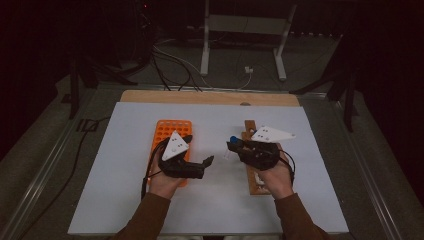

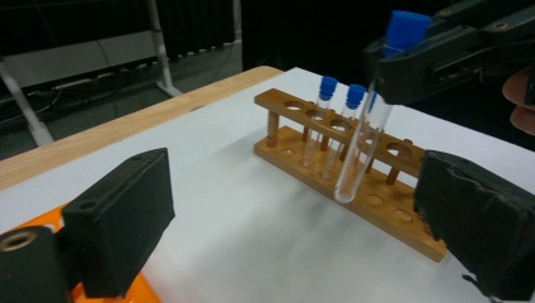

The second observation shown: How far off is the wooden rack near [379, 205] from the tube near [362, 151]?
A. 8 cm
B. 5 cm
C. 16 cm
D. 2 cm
C. 16 cm
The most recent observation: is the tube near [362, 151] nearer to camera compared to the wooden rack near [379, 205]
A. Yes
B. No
A. Yes
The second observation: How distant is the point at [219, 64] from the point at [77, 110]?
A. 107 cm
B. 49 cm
A. 107 cm
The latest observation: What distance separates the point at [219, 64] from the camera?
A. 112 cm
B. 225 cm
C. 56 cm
B. 225 cm
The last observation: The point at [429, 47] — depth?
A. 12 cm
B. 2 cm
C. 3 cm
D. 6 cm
A. 12 cm
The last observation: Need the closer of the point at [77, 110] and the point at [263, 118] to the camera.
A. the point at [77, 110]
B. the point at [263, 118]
B. the point at [263, 118]
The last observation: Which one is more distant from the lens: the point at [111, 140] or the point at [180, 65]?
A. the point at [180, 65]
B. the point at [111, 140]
A. the point at [180, 65]
